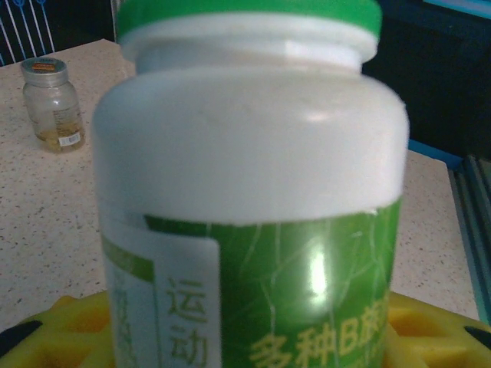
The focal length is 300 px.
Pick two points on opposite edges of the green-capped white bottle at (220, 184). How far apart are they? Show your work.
True span ~ 5.4 cm
Edge pixels: (96, 184), (402, 184)
Span in pixels = 402 - 96 = 306 px
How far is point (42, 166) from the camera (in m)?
0.324
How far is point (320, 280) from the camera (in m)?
0.045
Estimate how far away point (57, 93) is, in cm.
30.6
